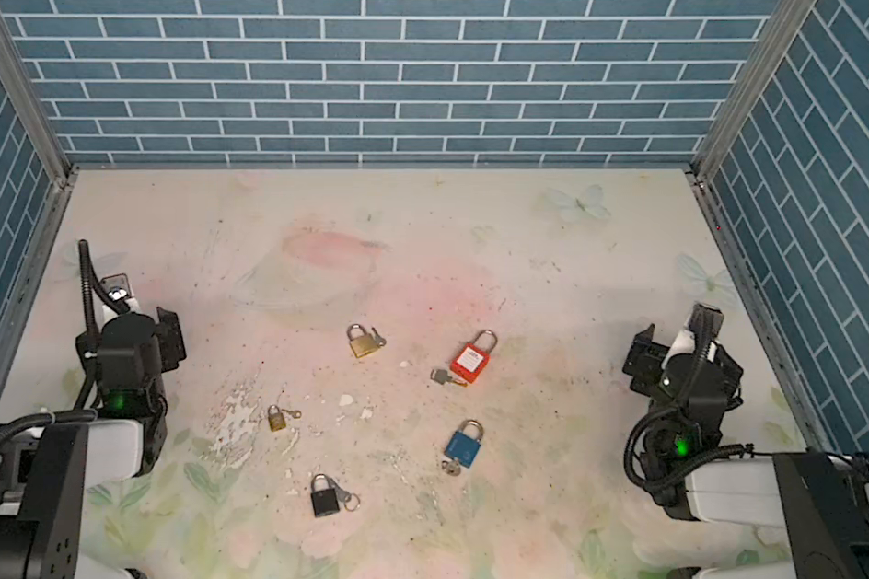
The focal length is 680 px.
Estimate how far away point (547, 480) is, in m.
0.88
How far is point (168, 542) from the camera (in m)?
0.83
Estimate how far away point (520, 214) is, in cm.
117.3
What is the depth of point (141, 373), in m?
0.73
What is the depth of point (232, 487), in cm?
86.9
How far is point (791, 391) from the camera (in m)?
1.02
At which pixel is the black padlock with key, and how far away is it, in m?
(327, 498), 0.855 m
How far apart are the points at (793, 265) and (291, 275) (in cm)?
77.5
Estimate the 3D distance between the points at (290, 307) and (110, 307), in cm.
31.3
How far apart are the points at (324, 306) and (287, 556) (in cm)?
36.2
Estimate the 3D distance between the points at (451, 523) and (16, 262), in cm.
80.8
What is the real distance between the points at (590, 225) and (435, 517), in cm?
57.3
